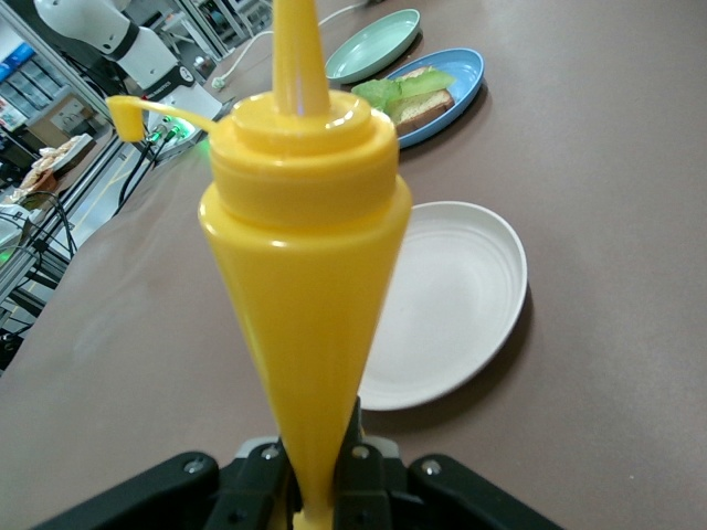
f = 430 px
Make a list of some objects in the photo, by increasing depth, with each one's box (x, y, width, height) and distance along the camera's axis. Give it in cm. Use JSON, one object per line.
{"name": "white plate", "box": [359, 202, 168, 209], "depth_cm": 34.0}
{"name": "bread slice", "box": [387, 67, 67, 69], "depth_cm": 53.1}
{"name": "blue oval plate", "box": [388, 49, 96, 100], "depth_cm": 55.9}
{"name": "green lettuce leaf", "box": [351, 68, 104, 44], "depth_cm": 57.3}
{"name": "green oval plate", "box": [326, 9, 94, 74], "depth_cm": 80.4}

